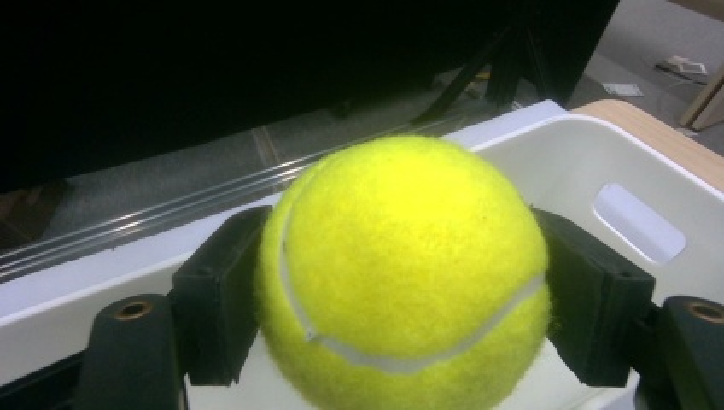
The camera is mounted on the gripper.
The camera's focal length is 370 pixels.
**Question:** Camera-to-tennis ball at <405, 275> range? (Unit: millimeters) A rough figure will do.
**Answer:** 68 mm

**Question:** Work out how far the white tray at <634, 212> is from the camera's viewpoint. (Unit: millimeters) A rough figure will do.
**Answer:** 253 mm

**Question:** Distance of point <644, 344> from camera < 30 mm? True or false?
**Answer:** false

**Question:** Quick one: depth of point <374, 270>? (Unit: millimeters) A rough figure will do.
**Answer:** 68 mm

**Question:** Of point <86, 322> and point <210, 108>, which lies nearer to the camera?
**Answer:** point <86, 322>

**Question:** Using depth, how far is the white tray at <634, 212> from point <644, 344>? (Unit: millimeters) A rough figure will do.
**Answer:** 232 mm

